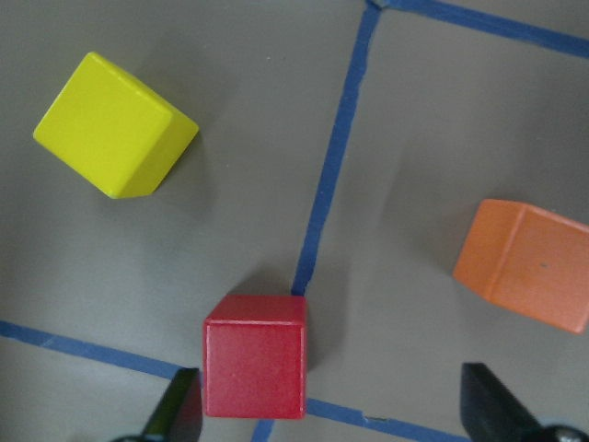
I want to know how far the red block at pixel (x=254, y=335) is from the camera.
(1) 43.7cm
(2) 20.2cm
(2)
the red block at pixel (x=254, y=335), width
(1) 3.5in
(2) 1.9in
(2)
